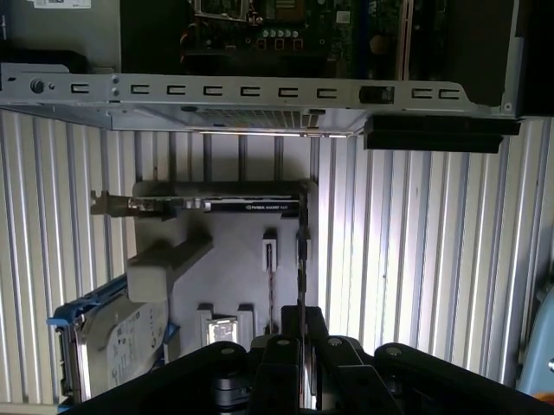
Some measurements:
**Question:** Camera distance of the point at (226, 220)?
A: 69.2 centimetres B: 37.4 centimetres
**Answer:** B: 37.4 centimetres

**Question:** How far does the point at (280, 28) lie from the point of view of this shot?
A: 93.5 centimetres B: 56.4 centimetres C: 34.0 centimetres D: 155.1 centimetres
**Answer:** C: 34.0 centimetres

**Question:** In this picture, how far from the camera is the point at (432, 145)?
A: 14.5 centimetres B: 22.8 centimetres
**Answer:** B: 22.8 centimetres

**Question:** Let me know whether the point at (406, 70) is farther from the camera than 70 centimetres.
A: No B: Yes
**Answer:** A: No

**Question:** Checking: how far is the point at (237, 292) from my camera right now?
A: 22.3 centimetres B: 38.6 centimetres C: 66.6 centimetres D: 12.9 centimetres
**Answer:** B: 38.6 centimetres

